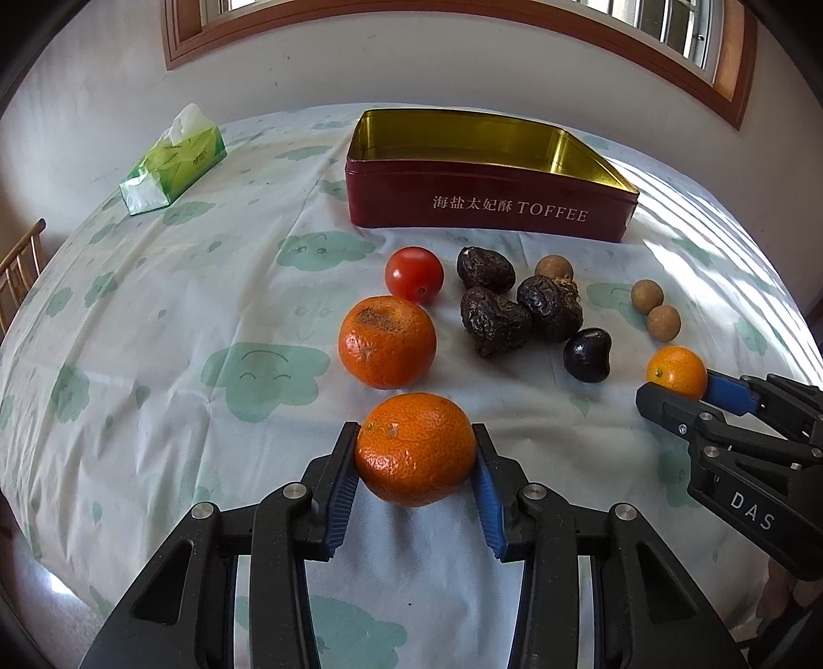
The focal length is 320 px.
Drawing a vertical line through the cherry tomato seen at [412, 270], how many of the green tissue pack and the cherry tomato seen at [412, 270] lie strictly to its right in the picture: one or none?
none

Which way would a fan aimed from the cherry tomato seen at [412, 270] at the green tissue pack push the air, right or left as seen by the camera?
left

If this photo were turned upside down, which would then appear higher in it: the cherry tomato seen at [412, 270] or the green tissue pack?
the cherry tomato

